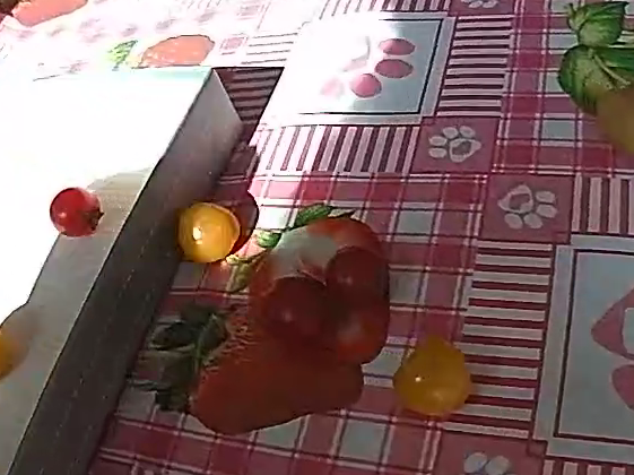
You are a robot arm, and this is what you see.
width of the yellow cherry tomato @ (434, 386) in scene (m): 0.02
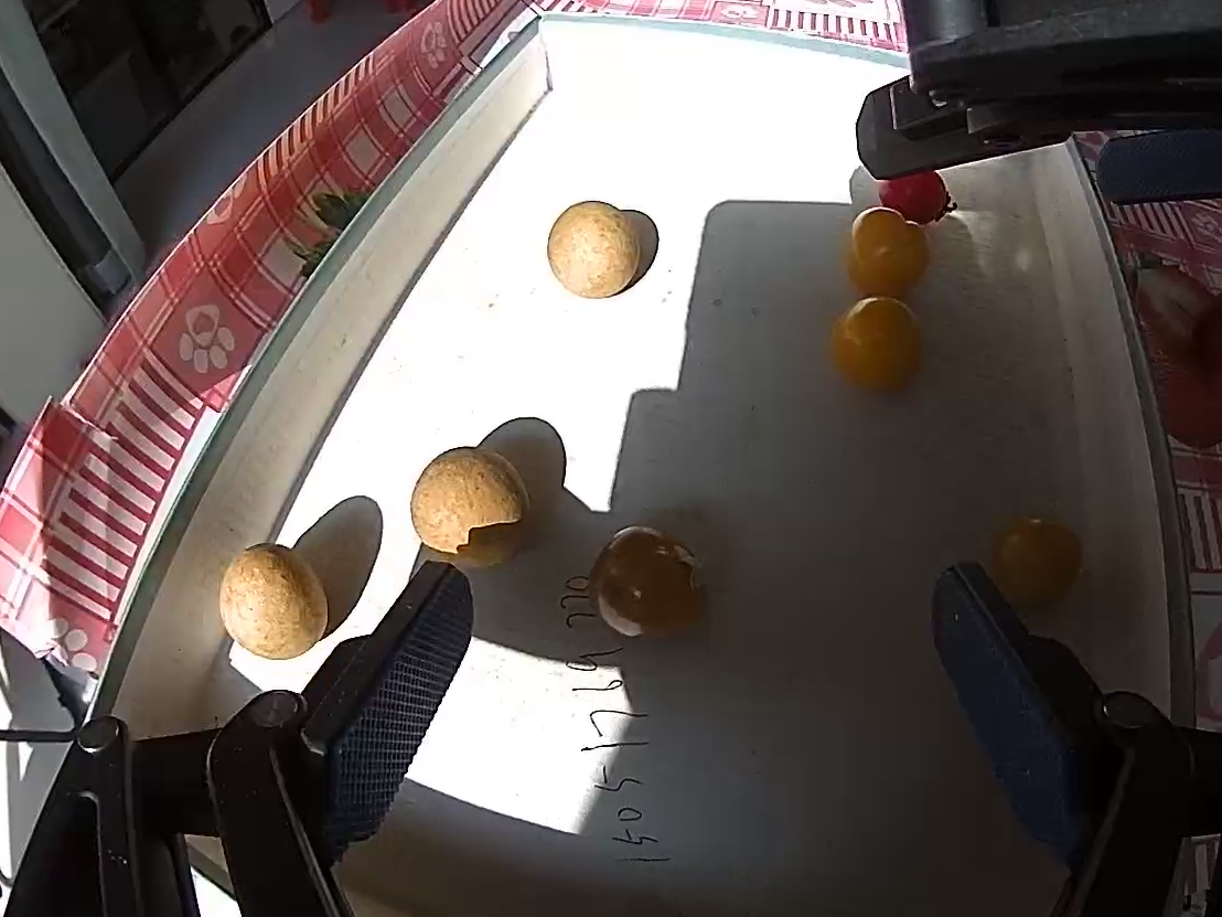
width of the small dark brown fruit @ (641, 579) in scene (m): 0.02
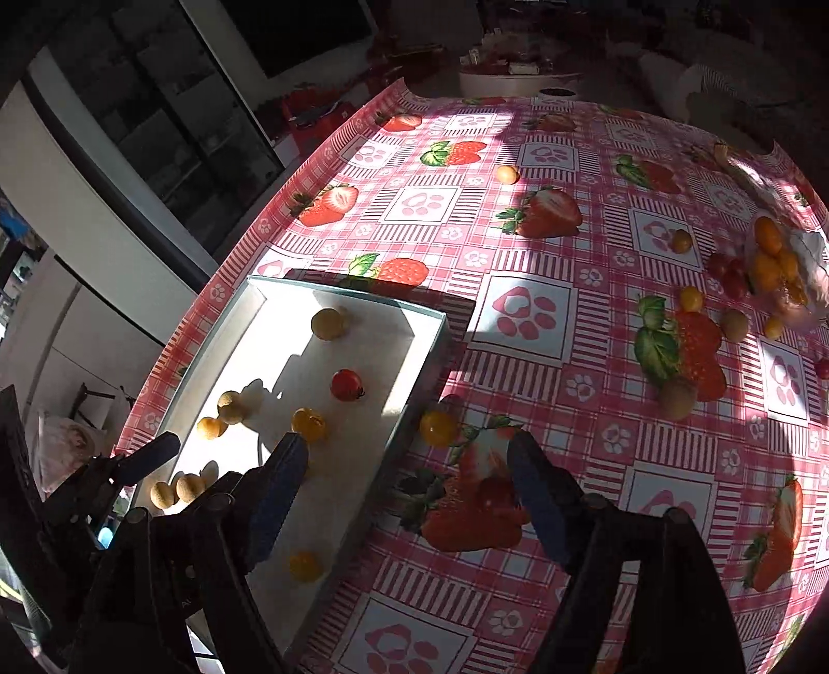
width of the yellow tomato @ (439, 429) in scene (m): 0.02
